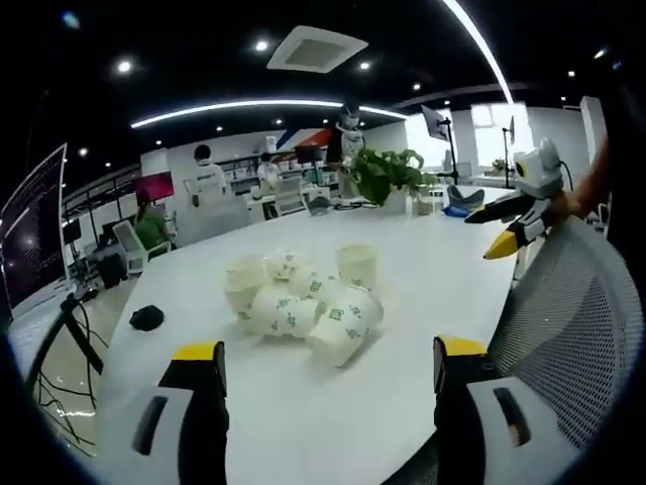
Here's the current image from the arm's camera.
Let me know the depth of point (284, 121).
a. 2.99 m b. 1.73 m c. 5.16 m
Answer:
c
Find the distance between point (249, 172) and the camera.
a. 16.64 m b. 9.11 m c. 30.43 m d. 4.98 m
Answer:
d
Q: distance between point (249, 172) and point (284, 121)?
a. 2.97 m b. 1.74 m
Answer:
b
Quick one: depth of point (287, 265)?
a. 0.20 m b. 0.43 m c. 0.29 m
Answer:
b
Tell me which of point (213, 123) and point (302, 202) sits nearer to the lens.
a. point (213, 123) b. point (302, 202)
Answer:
b
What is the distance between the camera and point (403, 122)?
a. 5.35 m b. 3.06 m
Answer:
a
